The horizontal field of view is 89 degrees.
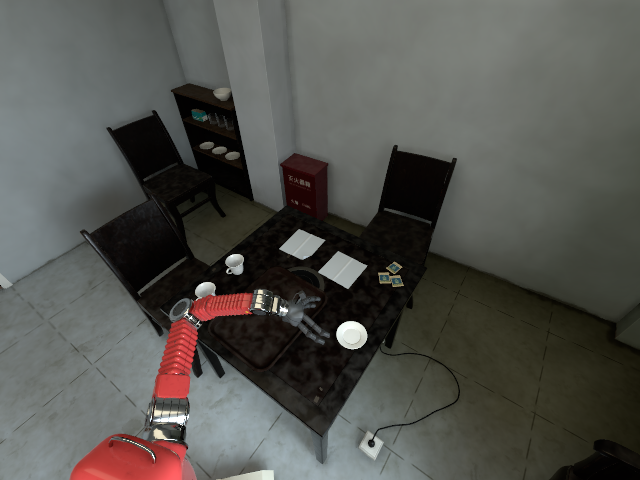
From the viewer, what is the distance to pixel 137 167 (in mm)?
2685

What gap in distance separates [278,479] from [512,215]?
208.0 cm

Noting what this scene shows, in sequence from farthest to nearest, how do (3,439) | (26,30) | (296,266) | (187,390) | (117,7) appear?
(117,7)
(26,30)
(3,439)
(296,266)
(187,390)

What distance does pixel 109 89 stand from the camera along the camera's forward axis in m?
2.583

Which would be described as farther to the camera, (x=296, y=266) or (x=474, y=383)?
(x=474, y=383)

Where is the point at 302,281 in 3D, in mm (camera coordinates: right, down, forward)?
(-83, 197, 1533)

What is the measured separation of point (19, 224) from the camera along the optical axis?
2445 millimetres

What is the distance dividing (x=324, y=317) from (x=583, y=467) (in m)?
1.100

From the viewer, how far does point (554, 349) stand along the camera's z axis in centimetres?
207.8

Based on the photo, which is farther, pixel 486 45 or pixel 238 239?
pixel 238 239

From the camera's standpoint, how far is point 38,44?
214.4 centimetres

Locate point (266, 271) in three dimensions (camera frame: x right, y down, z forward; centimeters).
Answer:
(-26.2, 15.4, 157.9)

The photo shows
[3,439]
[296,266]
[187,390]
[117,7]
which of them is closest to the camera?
[187,390]

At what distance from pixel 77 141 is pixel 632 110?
3.535 meters

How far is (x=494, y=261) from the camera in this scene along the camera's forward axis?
2.427 metres

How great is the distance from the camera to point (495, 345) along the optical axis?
2107mm

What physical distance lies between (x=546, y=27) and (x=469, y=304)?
1679 mm

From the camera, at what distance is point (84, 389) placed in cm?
196.2

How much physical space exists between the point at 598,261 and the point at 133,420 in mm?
2941

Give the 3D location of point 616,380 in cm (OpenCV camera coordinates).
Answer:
(177.3, 84.0, 193.0)

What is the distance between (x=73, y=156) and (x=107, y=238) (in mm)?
1356

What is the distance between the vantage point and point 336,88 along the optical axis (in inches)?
89.58

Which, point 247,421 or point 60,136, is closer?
point 247,421
